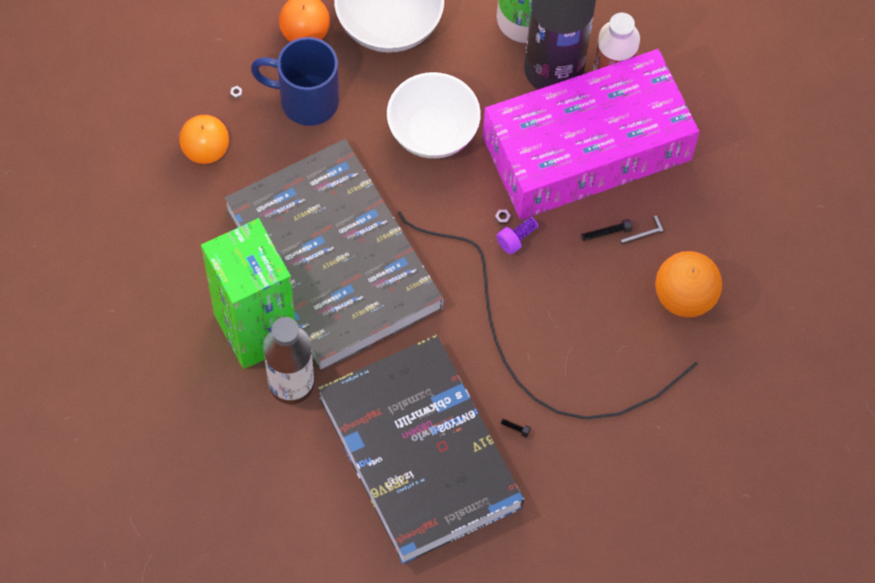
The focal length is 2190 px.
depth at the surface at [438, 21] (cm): 273
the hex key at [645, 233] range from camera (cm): 266
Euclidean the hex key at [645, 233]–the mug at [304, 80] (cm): 47
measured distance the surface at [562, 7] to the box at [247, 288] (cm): 51
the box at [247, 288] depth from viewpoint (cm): 241
